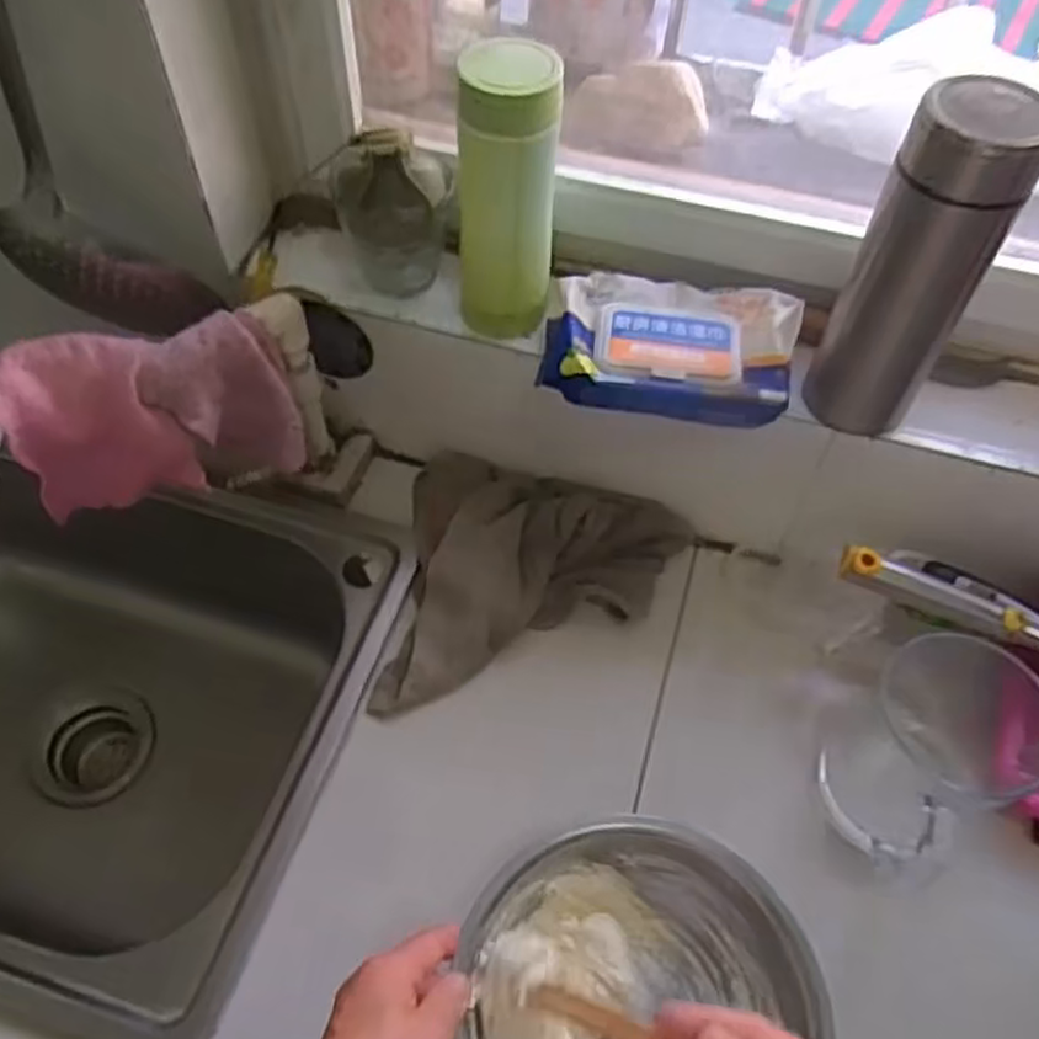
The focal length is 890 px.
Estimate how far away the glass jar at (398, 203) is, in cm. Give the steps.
Edges: (393, 128), (393, 297)
Physical size ~ 11.9 cm
Size in the image = 297 - 128 = 169 px
Distance = focal length * physical size / size in the image = 890 * 11.9 / 169 = 62.7 cm
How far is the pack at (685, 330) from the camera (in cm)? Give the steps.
Edges: (546, 328), (791, 365)
Physical size ~ 17.0 cm
Size in the image = sqrt((791 - 546)**2 + (365 - 328)**2) = 248 px
Distance = focal length * physical size / size in the image = 890 * 17.0 / 248 = 61.0 cm
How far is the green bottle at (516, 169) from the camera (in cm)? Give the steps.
Edges: (510, 36), (510, 338)
Physical size ~ 19.7 cm
Size in the image = 338 - 36 = 302 px
Distance = focal length * physical size / size in the image = 890 * 19.7 / 302 = 58.1 cm
